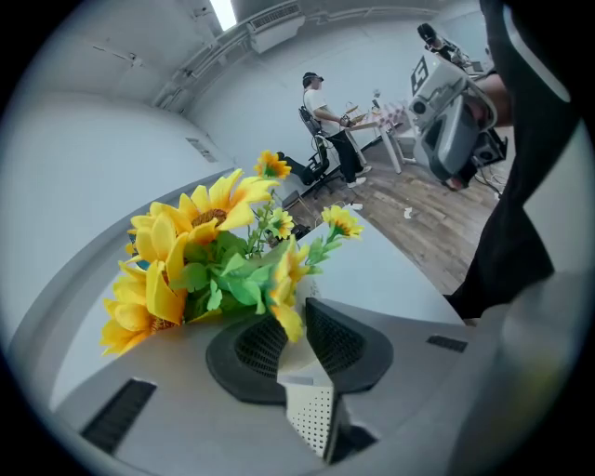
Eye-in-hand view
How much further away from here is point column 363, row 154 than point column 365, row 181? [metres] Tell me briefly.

About 0.64 metres further away.

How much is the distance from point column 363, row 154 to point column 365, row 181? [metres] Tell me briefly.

My estimate is 1.16 metres.

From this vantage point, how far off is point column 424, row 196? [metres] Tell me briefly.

Approximately 1.09 metres.

